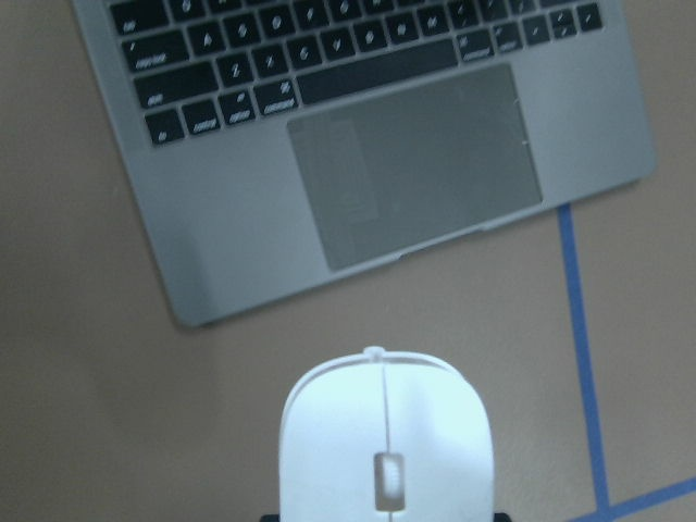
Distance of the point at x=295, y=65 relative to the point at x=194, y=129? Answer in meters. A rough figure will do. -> 0.06m
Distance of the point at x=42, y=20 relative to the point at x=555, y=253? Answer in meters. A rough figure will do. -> 0.32m
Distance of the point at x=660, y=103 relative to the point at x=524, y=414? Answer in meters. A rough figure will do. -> 0.23m
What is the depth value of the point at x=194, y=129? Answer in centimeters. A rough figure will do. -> 27cm
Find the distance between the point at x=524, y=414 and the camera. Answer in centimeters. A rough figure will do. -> 32cm
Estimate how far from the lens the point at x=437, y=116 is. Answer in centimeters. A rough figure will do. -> 29cm
